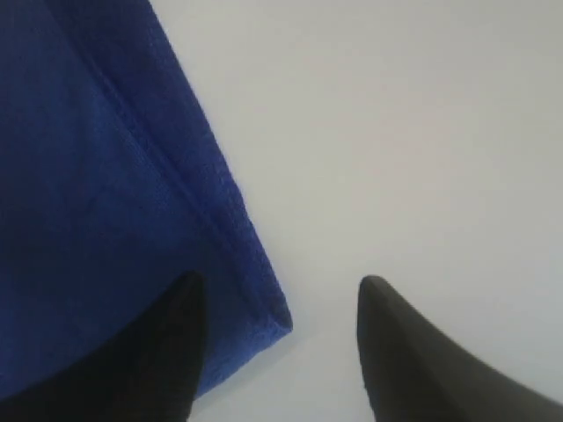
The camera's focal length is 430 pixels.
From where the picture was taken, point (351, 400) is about 6.4 in away.
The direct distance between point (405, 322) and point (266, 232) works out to 3.4 in.
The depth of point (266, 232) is 6.7 in.
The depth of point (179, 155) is 6.3 in.
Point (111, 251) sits 6.0 in from the camera.
